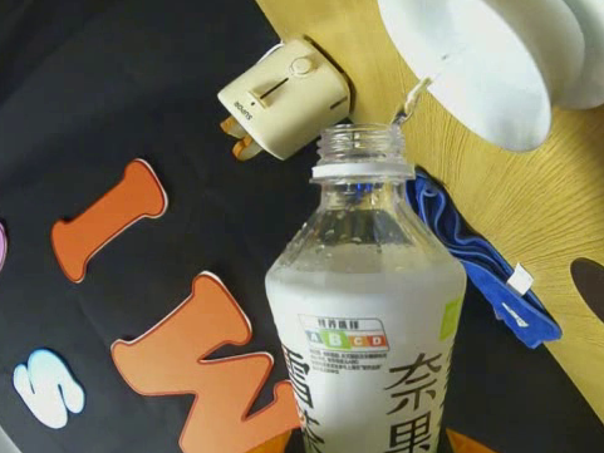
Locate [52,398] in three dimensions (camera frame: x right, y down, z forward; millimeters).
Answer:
(-637, 439, 760)

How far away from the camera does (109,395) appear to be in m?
0.72

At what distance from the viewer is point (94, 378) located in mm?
731

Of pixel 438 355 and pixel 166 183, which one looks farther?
pixel 166 183

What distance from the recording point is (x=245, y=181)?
726 millimetres

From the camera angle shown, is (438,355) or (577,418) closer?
(438,355)

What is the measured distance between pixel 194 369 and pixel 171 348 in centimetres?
6.1

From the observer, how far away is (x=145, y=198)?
0.75 metres

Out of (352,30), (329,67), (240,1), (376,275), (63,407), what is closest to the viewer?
(376,275)

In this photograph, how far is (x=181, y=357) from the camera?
66.8cm

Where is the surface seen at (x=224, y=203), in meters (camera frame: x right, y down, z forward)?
(-0.142, -0.048, 0.722)

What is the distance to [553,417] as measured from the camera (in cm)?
50.3

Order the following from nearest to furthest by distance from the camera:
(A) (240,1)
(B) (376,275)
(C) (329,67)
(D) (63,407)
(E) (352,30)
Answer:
(B) (376,275), (E) (352,30), (C) (329,67), (A) (240,1), (D) (63,407)

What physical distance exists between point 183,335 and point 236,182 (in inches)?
12.84

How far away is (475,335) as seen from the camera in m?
0.57

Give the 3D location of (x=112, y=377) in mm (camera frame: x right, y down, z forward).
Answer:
(-411, 337, 721)

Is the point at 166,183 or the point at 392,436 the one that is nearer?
the point at 392,436

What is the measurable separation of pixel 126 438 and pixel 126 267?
1.364ft

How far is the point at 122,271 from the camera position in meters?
0.73

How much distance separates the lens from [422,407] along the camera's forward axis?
9.3 cm

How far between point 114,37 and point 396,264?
2.405 feet

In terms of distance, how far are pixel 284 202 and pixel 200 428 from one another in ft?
1.61

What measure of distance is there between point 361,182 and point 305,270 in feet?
0.09
